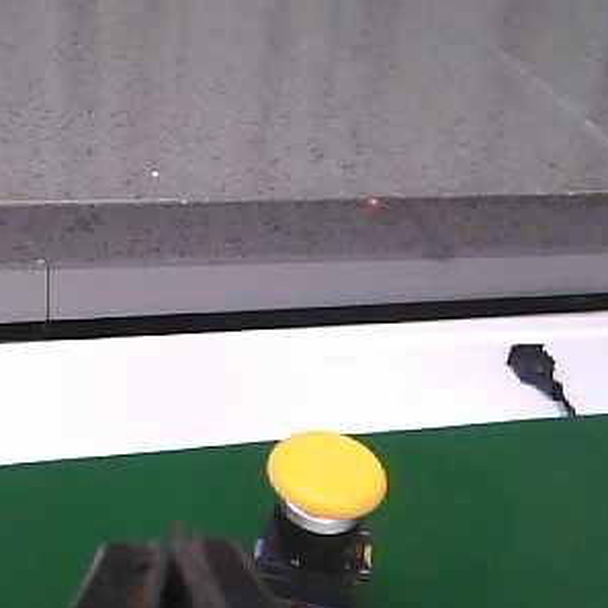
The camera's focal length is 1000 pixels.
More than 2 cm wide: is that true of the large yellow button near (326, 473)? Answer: yes
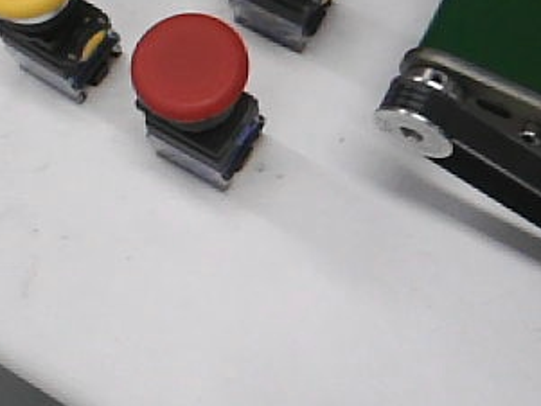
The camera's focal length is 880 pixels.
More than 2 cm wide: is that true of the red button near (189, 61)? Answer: yes
